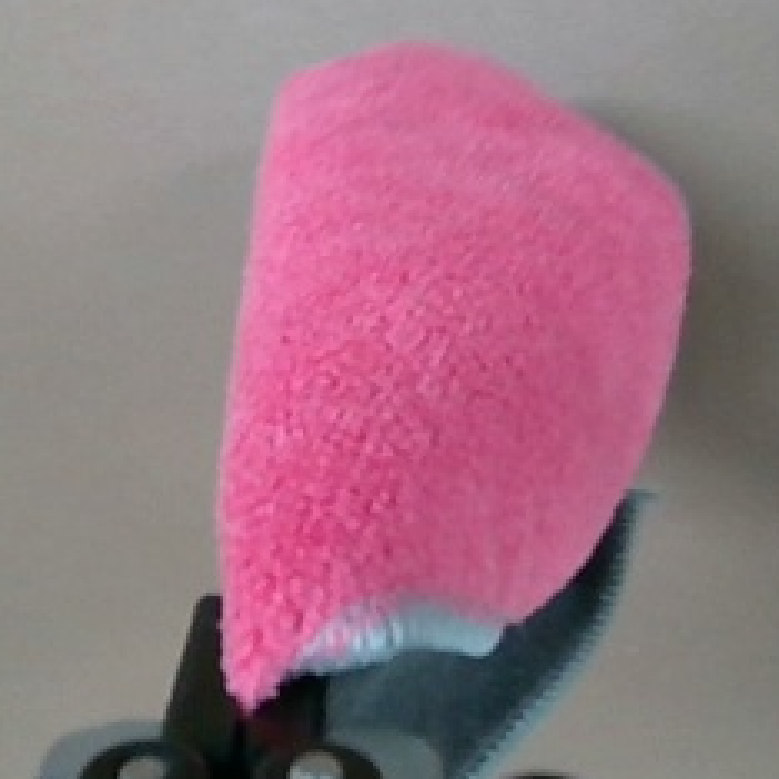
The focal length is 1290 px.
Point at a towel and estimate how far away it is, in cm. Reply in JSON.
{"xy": [447, 357], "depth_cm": 16.7}
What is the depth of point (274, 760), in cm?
12.0
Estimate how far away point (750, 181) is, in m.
0.467
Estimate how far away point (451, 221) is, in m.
0.192
